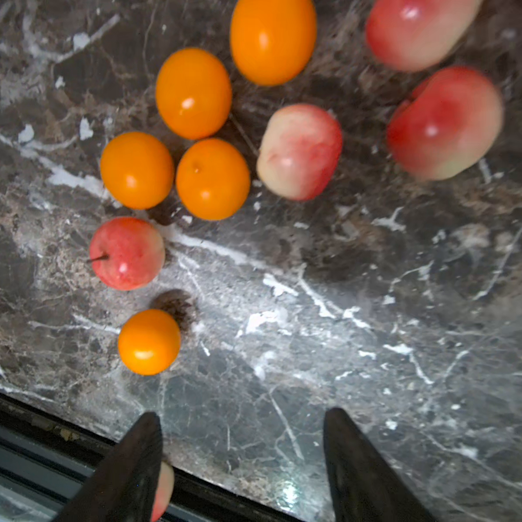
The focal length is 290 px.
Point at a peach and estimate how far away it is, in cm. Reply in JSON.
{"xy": [301, 147], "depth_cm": 10.8}
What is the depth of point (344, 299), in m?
0.152
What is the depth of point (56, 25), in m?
0.150
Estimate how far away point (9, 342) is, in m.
0.209
